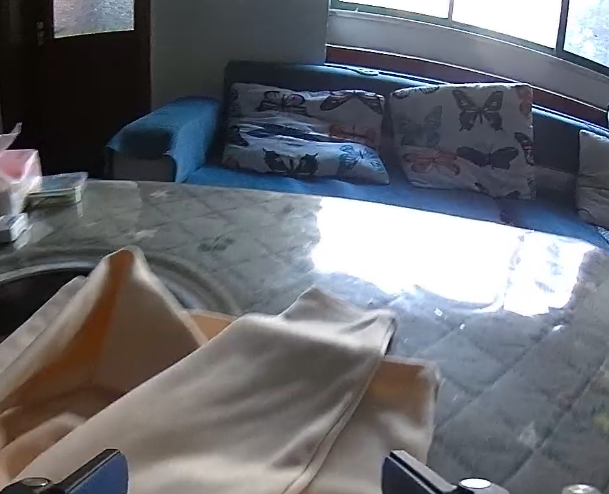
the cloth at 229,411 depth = 24 cm
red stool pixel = red stool not visible
